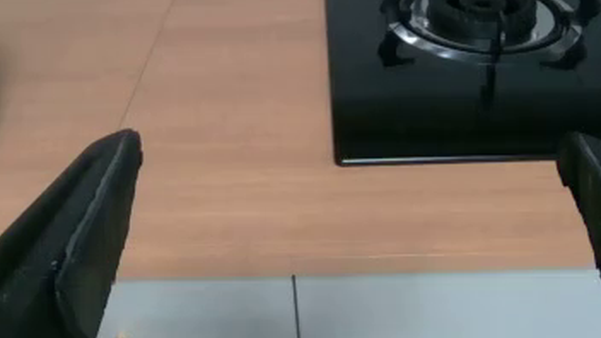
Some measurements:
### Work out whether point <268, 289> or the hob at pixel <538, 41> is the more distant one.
the hob at pixel <538, 41>

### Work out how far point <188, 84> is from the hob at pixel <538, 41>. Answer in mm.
356 mm

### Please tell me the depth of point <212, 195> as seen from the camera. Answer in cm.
44.3 cm

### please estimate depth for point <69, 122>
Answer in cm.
51.4 cm

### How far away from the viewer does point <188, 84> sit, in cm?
54.4 cm

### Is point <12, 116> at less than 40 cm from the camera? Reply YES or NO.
NO

